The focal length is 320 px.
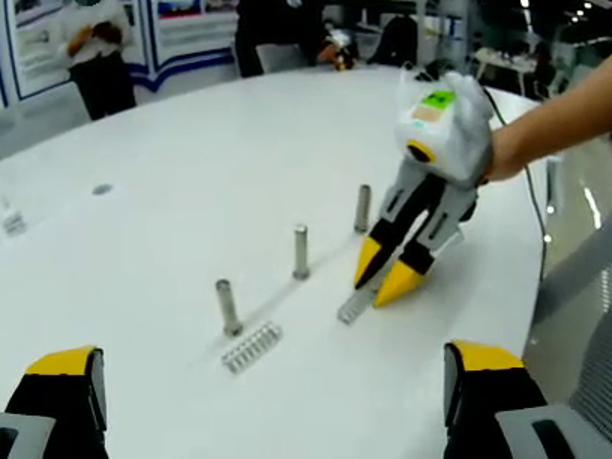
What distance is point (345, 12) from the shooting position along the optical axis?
304.6 centimetres

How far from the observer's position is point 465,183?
23.6 centimetres

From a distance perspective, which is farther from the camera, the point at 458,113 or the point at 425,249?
the point at 425,249

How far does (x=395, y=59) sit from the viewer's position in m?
1.923

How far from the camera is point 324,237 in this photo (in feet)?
1.195

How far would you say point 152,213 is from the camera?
0.400 meters

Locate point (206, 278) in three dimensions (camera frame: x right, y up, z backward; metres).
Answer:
(-0.100, -0.051, -0.309)

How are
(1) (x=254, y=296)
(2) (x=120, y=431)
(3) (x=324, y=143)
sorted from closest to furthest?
(2) (x=120, y=431) → (1) (x=254, y=296) → (3) (x=324, y=143)

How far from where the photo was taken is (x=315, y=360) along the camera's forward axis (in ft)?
0.780

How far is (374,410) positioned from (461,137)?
0.678ft

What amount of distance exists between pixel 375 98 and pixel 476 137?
801 millimetres

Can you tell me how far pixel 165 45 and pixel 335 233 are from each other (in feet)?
7.330

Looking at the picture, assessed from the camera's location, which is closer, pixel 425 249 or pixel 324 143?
pixel 425 249

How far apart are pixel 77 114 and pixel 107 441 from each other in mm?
1133

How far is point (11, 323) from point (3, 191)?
0.452m

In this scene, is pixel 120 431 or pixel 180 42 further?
pixel 180 42

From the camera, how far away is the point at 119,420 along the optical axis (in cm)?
17.7

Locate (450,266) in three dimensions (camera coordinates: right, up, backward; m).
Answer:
(0.159, -0.042, -0.322)

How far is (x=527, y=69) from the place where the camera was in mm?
3212

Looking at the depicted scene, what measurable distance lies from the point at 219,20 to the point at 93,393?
2.677m

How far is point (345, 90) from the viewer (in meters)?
1.000

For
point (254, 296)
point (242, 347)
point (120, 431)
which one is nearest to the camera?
point (120, 431)

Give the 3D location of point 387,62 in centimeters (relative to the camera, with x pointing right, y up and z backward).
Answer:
(60.0, 114.1, -194.9)
